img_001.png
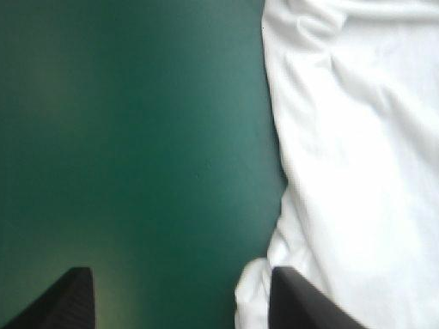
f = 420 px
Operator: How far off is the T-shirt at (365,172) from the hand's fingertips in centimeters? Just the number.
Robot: 24.0
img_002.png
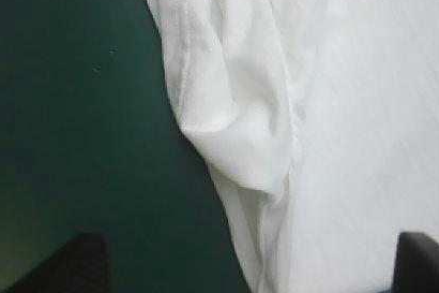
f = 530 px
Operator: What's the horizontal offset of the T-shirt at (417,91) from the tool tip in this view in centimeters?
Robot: right by 9.7
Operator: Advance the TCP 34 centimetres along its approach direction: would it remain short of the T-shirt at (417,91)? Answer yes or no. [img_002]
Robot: no
